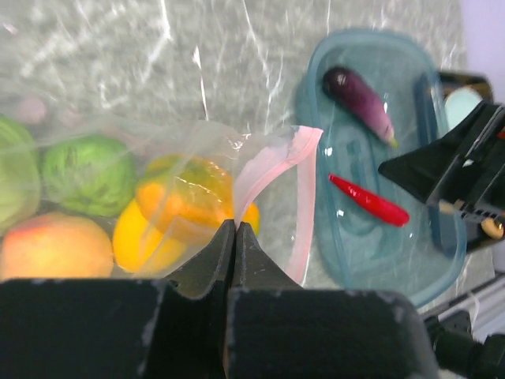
Teleop here, how wide is the purple eggplant so I can set the jaws? (Unit: inches) -> The purple eggplant is roughly 1.6 inches across.
Pick the nearer of the purple eggplant and the yellow fruit at pixel x=136, y=240. -> Between the purple eggplant and the yellow fruit at pixel x=136, y=240, the one closer to the camera is the yellow fruit.
Q: distance between the orange at pixel x=195, y=197 and the purple eggplant at pixel x=344, y=86? (Unit: inches) -> In the real scene, the orange at pixel x=195, y=197 and the purple eggplant at pixel x=344, y=86 are separated by 11.8 inches, point to point.
Tell me how far into the scene the orange at pixel x=195, y=197 sits, measured from the camera. (Unit: inches) -> The z-distance from the camera to the orange at pixel x=195, y=197 is 8.8 inches.
